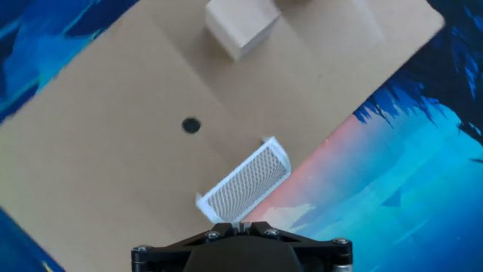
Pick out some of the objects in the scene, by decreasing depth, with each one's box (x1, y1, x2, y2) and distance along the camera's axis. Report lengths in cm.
black round disc: [182, 118, 201, 134], 43.3 cm
white mesh basket: [196, 138, 291, 224], 39.5 cm
white box: [205, 0, 281, 60], 37.7 cm

